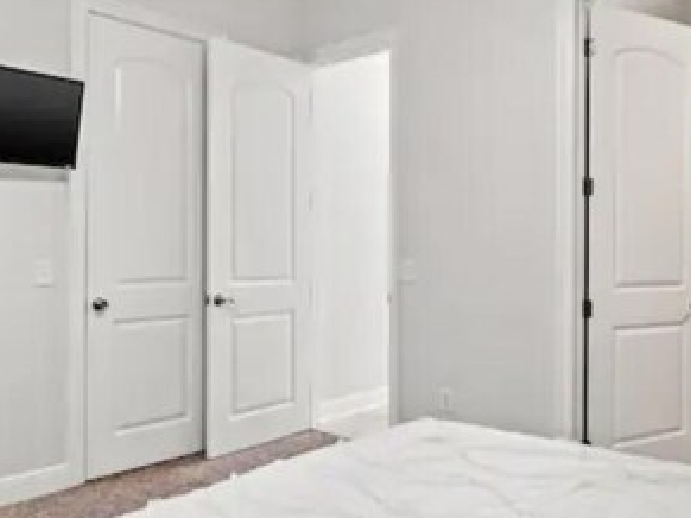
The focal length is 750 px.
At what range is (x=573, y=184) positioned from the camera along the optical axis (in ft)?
10.3

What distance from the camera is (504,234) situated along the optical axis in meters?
3.41

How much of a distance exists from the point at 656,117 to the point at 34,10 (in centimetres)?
284

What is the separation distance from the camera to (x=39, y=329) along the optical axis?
3527mm

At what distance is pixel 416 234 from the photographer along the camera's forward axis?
3.82 metres

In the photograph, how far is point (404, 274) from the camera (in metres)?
3.88

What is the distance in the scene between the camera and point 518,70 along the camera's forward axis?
3.33m

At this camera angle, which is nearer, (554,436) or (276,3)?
(554,436)

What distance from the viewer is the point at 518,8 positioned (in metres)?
3.31

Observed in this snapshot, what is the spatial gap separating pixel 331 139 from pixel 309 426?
6.17ft

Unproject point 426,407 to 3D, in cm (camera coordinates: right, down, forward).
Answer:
(42, 74, 377)

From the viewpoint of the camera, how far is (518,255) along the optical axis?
335cm

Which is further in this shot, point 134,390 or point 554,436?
point 134,390

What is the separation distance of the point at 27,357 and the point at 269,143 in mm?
1595

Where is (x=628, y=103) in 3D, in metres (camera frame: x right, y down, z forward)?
(1.29, -0.71, 3.26)

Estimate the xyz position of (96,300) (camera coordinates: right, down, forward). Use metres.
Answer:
(-1.12, 0.19, 3.66)

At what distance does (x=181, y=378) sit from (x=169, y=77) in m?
1.53

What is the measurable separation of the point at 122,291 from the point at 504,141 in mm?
1944

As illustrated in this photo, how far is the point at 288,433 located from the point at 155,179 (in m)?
1.58

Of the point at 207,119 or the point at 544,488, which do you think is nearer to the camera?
the point at 544,488

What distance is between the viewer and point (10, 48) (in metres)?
3.41

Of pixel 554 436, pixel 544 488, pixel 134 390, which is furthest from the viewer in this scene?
pixel 134 390

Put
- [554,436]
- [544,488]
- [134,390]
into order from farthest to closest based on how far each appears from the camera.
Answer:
[134,390] → [554,436] → [544,488]
